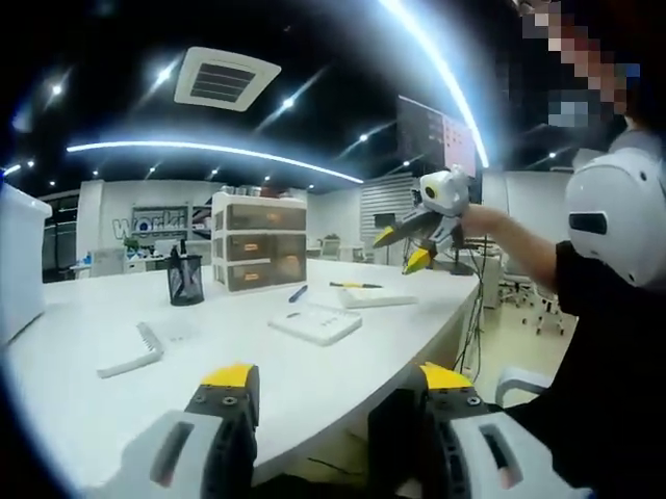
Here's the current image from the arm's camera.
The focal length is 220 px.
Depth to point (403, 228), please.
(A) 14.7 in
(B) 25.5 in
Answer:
A
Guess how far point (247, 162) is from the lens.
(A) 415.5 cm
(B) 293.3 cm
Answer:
A
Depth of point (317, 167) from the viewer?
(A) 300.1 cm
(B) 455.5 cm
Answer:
B
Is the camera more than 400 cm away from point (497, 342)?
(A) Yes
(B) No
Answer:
B
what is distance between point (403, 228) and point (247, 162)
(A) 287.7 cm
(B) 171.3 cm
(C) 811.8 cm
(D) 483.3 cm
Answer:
D
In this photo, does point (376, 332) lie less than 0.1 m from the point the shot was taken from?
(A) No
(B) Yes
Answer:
A
